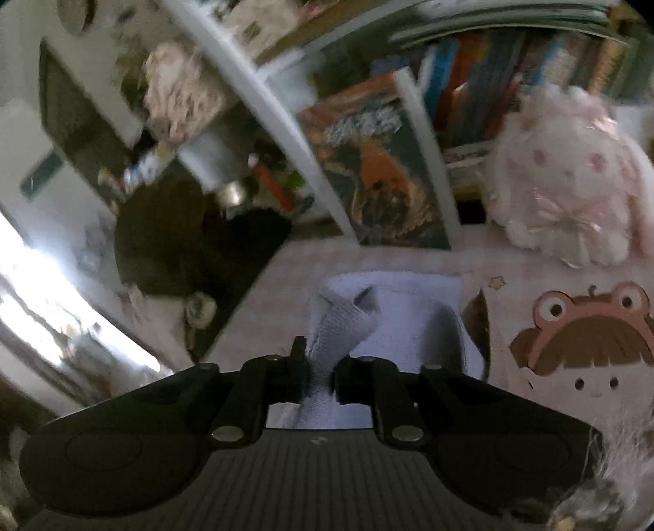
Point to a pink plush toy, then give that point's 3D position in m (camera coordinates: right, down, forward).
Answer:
(564, 179), at (0.229, -0.085, 0.202)

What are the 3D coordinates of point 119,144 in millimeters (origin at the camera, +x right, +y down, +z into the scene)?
(-1117, -724, 1358)

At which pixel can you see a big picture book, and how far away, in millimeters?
[380,172], 367 millimeters

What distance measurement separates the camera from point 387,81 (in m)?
0.276

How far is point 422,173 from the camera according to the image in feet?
1.062

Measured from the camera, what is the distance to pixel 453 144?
0.380 m

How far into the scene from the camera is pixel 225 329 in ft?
1.819

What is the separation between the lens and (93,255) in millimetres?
2022

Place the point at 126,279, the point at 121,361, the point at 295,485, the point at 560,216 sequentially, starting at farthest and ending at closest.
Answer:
the point at 121,361 → the point at 126,279 → the point at 560,216 → the point at 295,485

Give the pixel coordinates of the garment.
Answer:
(343, 322)

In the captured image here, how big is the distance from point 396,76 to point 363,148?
0.109m

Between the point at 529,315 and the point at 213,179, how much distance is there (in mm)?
773

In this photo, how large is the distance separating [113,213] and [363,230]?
2494 millimetres

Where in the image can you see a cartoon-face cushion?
(584, 351)

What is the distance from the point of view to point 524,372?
21.7 cm

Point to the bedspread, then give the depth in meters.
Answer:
(278, 277), 0.574 meters

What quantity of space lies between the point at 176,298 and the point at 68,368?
2989 millimetres

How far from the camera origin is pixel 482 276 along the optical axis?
31.6 centimetres

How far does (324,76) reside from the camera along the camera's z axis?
51.1 cm

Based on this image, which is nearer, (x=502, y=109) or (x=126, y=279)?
(x=502, y=109)

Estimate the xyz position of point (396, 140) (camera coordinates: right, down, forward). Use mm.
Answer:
(92, -151, 319)

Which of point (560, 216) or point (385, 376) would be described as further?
point (560, 216)
